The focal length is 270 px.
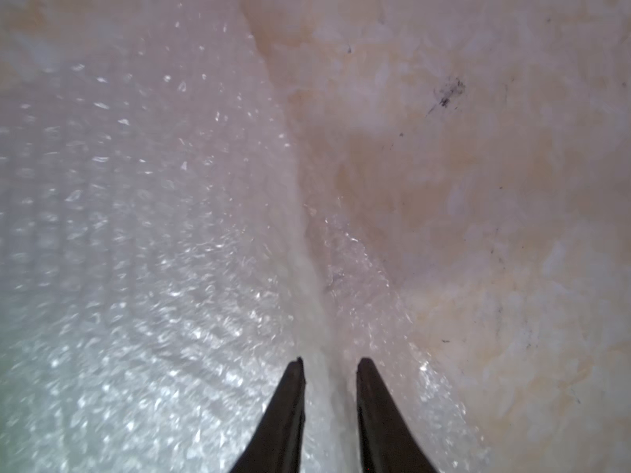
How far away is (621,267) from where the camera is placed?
18.3 cm

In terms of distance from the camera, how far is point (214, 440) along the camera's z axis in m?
0.14

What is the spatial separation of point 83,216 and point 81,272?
24 mm

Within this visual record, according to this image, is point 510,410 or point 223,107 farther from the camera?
point 510,410

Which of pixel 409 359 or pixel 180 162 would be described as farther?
pixel 409 359

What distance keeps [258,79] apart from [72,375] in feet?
0.53

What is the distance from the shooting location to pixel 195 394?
0.14 meters

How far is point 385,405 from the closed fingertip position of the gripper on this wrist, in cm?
2.8

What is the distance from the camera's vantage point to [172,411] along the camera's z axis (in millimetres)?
136

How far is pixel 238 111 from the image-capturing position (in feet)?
0.47

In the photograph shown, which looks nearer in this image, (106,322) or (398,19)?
(106,322)

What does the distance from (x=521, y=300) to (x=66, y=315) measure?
25.5 centimetres

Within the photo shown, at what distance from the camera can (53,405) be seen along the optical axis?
0.13m

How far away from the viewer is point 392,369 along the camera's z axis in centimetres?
15.9

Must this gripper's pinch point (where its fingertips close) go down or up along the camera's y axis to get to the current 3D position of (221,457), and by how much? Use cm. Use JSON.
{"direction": "down", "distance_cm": 5.8}

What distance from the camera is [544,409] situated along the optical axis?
0.17 meters

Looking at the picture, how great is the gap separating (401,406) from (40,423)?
0.18 metres

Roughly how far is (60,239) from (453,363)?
220 mm

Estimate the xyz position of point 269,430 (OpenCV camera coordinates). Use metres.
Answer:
(-0.011, 0.044, 0.066)

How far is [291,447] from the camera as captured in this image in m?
0.07

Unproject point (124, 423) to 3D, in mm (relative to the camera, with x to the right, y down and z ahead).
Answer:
(-91, 83, 132)

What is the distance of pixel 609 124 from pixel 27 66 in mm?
352

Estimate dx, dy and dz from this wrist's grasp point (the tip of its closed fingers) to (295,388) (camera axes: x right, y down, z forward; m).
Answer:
(-0.011, -0.007, -0.016)

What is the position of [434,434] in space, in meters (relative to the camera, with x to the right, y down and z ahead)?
(0.075, 0.115, 0.164)

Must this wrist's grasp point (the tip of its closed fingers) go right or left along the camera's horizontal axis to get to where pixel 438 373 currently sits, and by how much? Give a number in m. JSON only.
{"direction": "right", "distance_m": 0.072}
